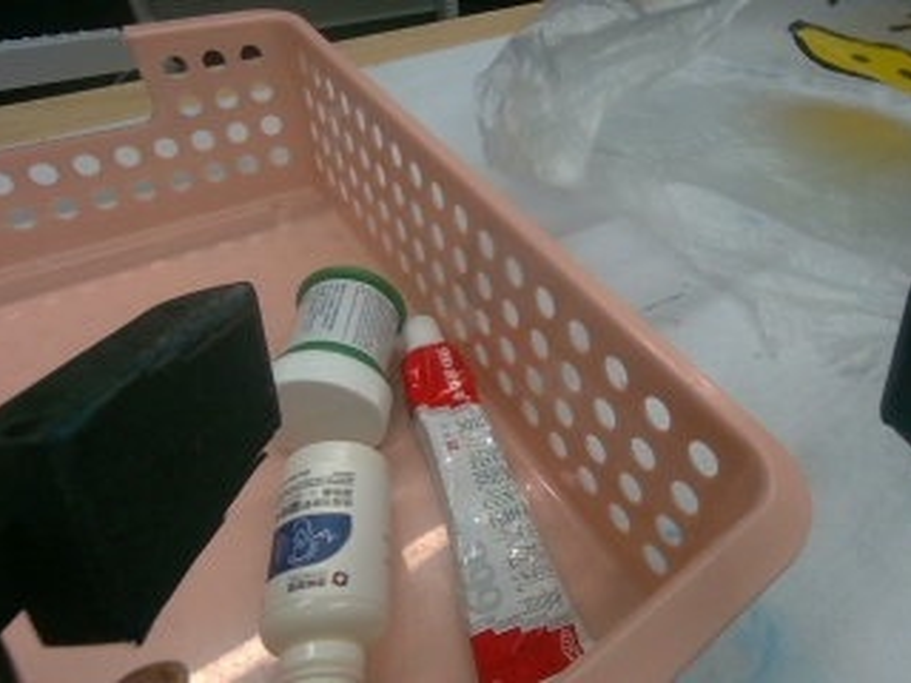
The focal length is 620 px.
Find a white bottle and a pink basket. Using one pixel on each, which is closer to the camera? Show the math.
White bottle: pixel (328, 562), depth ~ 15.3 cm
Pink basket: pixel (280, 177), depth ~ 30.1 cm
Compare the depths: 15.3 < 30.1
Answer: white bottle
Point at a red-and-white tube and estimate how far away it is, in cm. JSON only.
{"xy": [525, 630], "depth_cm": 16.5}
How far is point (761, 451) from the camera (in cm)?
12.2
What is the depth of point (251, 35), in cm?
26.0
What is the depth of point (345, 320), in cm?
20.2
